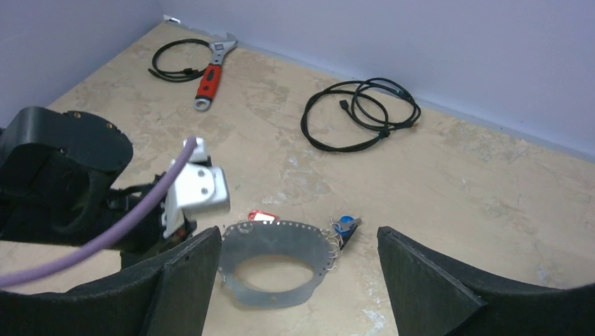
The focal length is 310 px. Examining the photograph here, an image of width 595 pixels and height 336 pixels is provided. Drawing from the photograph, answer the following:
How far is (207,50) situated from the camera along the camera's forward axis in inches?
28.93

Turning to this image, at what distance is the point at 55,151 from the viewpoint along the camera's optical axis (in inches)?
7.82

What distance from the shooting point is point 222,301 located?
42.3 cm

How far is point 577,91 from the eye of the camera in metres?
0.50

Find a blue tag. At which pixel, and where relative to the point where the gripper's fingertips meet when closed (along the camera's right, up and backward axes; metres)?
(344, 223), offset (0.064, -0.054, -0.316)

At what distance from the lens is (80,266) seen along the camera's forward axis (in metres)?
0.45

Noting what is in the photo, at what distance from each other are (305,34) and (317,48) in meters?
0.04

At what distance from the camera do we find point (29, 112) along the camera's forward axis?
19.9 centimetres

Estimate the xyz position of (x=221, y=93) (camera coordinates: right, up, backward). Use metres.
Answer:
(-0.174, 0.169, -0.653)

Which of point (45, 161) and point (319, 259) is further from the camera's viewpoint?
point (319, 259)

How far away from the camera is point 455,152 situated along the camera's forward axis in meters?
0.56

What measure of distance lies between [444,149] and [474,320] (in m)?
0.55

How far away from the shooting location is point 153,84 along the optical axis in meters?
0.67

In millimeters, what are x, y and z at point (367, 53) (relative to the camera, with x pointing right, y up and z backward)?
(136, 250, -639)

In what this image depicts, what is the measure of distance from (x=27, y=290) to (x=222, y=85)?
1.582ft

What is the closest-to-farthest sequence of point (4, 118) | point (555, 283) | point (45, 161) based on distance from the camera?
1. point (45, 161)
2. point (555, 283)
3. point (4, 118)

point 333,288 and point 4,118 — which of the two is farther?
point 4,118

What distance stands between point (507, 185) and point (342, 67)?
0.41 metres
